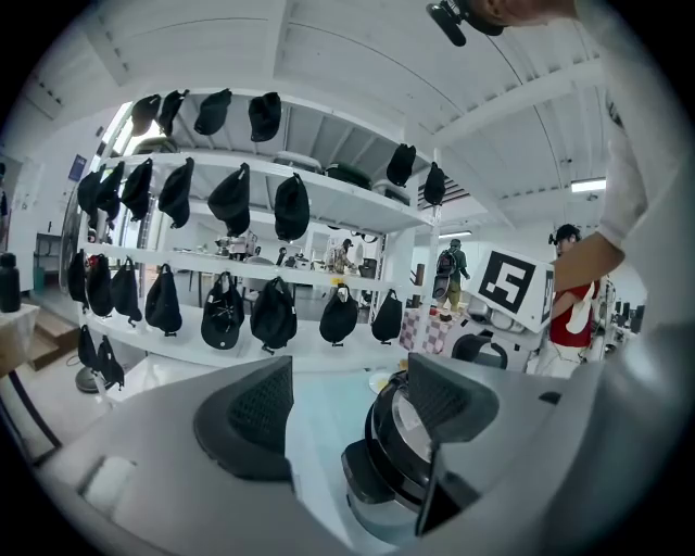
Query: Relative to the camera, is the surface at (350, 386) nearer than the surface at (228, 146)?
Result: Yep.
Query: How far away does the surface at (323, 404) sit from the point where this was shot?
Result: I'd estimate 415 millimeters.
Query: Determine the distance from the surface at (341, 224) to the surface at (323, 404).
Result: Somewhere around 1203 millimeters.
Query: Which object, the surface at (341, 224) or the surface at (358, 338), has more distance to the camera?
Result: The surface at (341, 224) is the more distant one.
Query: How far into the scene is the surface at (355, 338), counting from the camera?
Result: That's 1053 millimeters.
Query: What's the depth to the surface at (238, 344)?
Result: Looks like 646 millimeters.
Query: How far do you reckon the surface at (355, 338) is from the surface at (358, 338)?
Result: Just about 24 millimeters.
